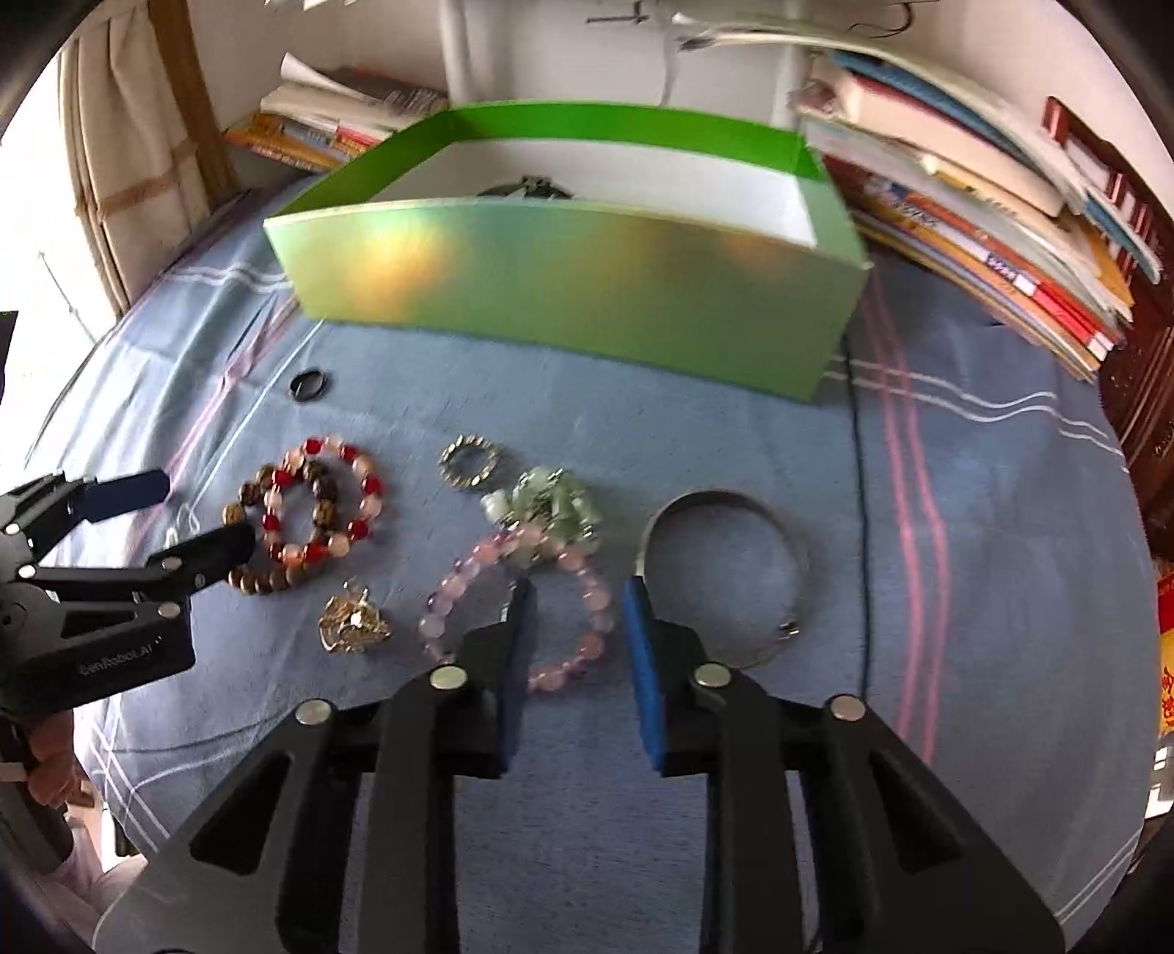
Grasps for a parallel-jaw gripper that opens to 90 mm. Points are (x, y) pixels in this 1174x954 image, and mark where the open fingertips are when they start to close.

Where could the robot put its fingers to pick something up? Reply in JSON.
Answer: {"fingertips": [[323, 708], [403, 547]]}

